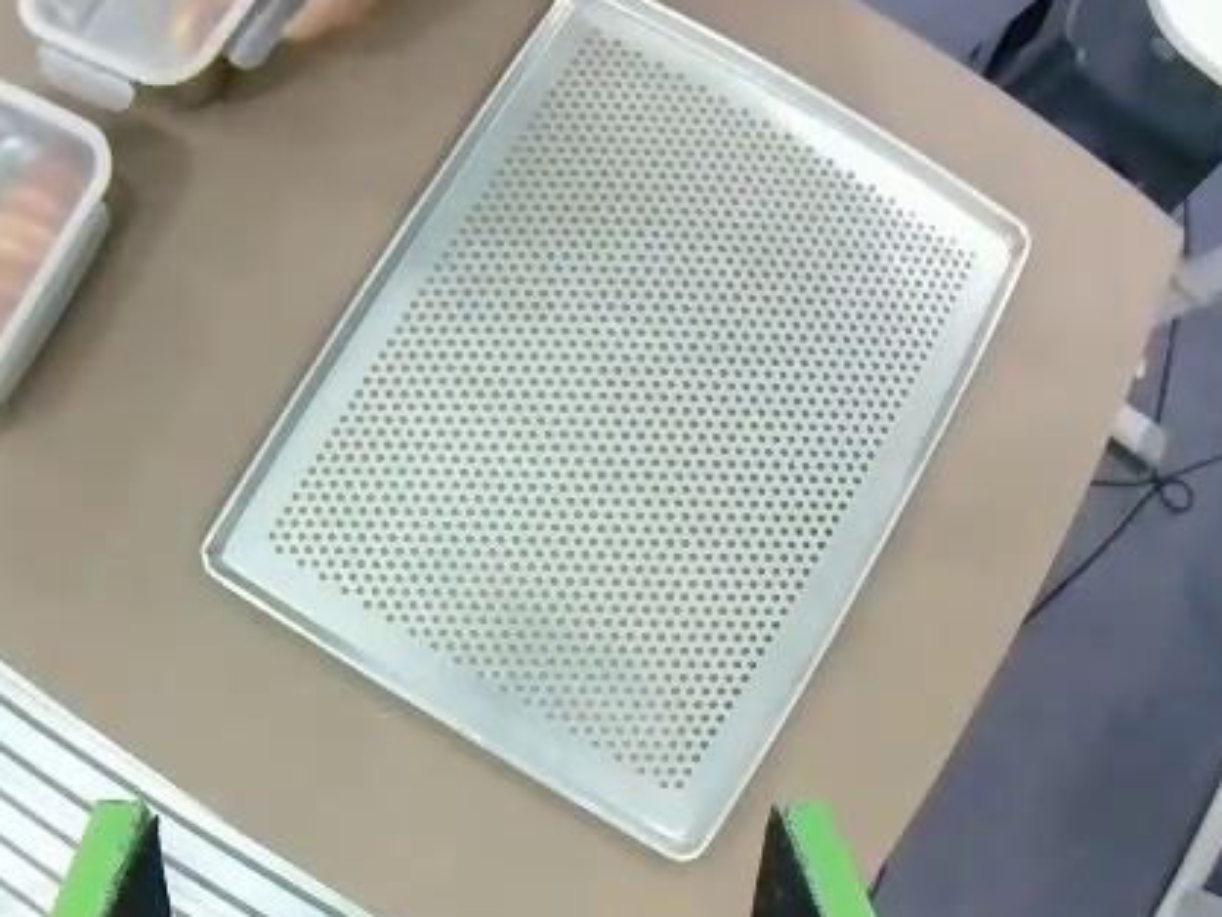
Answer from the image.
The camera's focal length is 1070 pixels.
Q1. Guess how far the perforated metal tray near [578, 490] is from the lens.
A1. Looks like 55.1 centimetres.

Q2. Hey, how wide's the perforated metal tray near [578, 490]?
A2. Looks like 31.0 centimetres.

